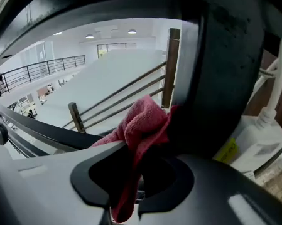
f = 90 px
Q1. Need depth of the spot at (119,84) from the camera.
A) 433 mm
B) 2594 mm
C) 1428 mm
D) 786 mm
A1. C

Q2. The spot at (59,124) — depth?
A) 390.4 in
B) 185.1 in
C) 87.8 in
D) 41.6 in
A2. C

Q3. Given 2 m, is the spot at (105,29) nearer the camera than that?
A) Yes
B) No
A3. B

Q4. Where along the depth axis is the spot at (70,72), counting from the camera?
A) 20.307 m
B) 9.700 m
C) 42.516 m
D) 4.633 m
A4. D

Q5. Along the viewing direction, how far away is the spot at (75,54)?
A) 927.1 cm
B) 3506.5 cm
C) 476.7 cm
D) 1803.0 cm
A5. C

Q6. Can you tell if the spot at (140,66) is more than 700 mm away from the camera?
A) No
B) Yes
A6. B

